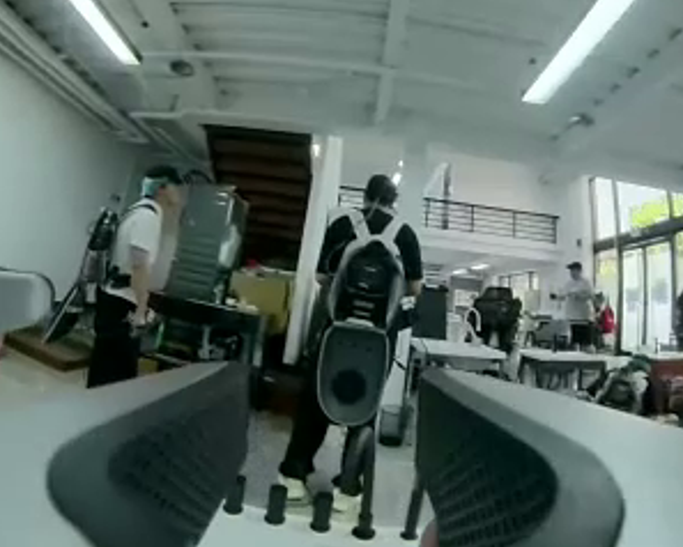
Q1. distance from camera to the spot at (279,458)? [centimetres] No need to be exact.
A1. 208 cm

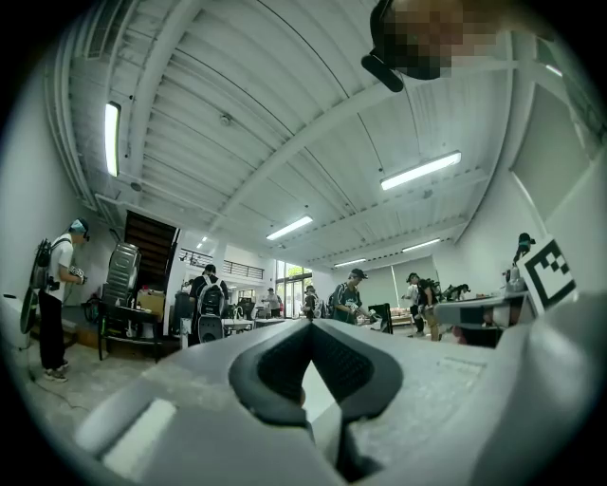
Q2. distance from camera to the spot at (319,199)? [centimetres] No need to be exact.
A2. 237 cm

